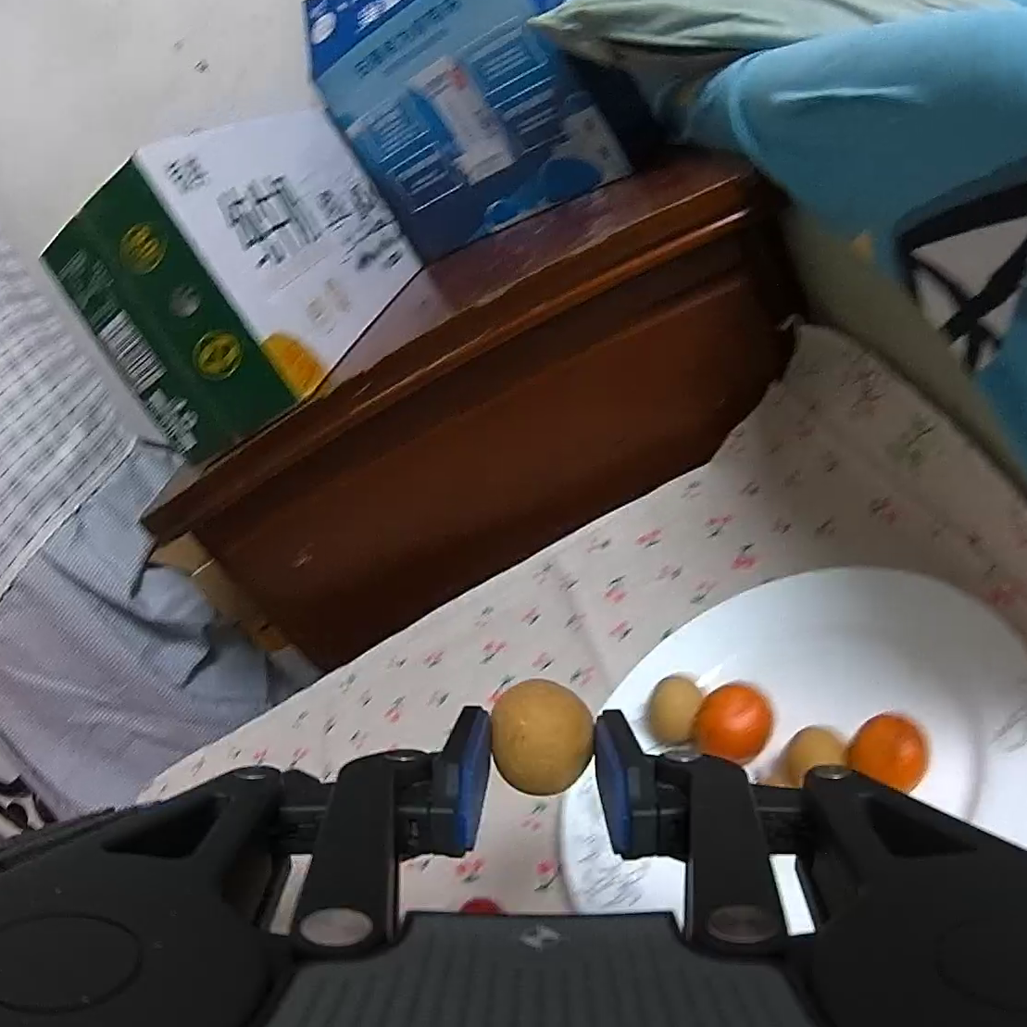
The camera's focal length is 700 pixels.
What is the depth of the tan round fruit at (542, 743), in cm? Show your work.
Actual size ~ 2.6 cm
Endpoints: (542, 679), (542, 796)
Size in pixels = 796 - 679 = 117 px
Depth = focal length * actual size / size in pixels = 700 * 2.6 / 117 = 15.6 cm
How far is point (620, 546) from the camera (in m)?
0.416
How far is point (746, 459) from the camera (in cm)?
40.5
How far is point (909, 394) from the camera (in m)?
0.267
